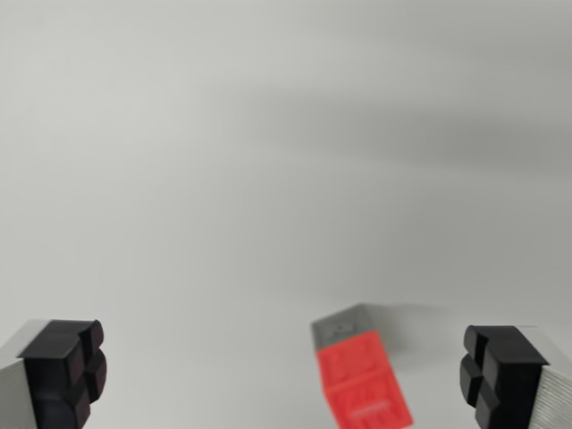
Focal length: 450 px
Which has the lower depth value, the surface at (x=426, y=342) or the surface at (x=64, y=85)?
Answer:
the surface at (x=64, y=85)
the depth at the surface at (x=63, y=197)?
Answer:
15.7 inches
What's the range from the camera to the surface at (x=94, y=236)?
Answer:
16.1 inches
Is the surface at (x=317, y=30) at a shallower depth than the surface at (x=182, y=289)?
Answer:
yes
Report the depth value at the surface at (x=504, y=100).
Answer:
15.2 inches
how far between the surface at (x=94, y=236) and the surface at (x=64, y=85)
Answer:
5.1 inches
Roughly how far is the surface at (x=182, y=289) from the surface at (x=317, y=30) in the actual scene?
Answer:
10.1 inches
